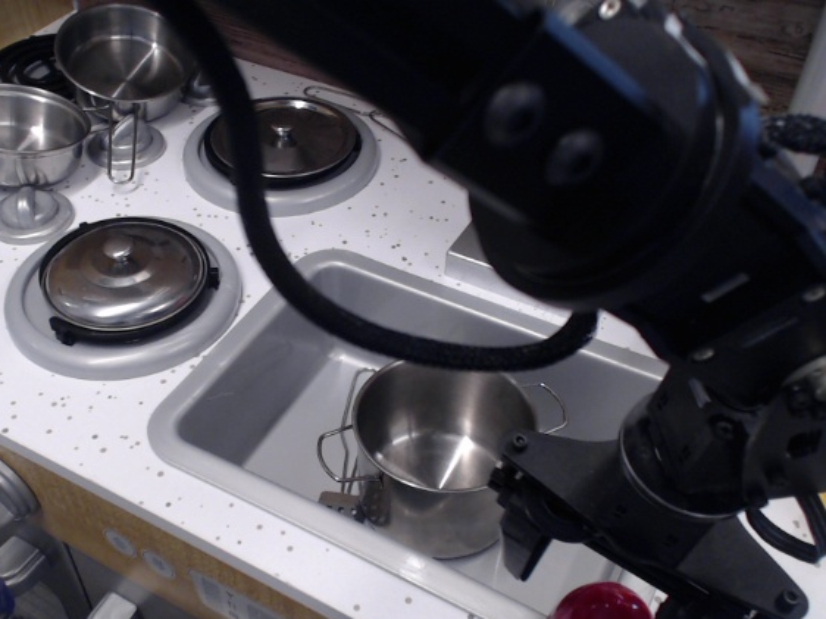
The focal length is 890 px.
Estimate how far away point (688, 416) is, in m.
0.227
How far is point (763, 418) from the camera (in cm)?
19.5
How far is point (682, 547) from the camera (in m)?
0.264
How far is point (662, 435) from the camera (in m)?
0.243
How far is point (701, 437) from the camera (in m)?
0.222
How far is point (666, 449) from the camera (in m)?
0.242
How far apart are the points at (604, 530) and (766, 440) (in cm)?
9.1
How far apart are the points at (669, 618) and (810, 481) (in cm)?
11.3
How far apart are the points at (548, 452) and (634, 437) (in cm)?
5.1
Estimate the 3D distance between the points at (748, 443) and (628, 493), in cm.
5.1
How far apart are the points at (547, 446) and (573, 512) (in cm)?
2.6
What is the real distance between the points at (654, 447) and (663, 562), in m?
0.049
